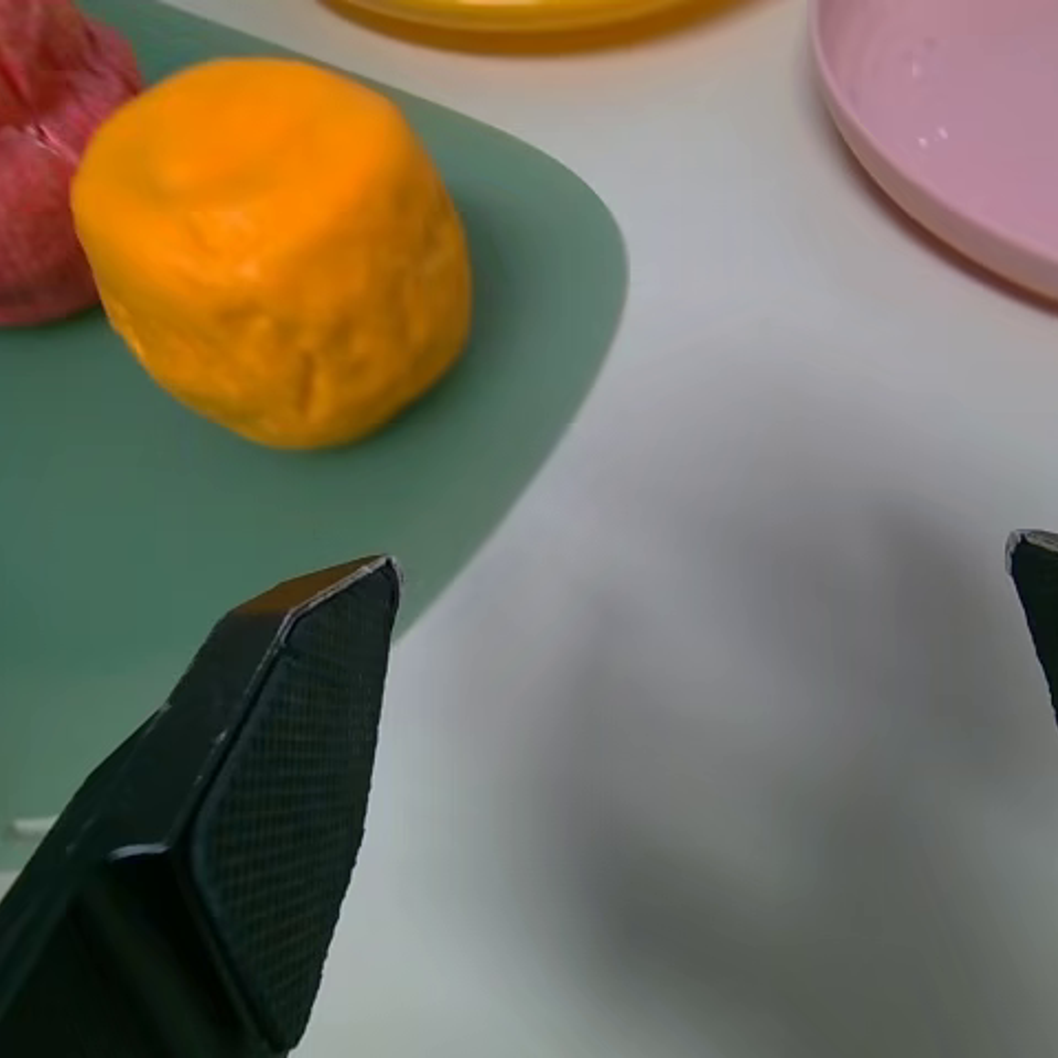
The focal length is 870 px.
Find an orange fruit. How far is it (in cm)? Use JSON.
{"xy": [281, 247], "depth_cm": 13.5}
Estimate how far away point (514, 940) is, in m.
0.13
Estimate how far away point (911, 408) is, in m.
0.19
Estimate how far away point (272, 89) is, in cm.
15.1
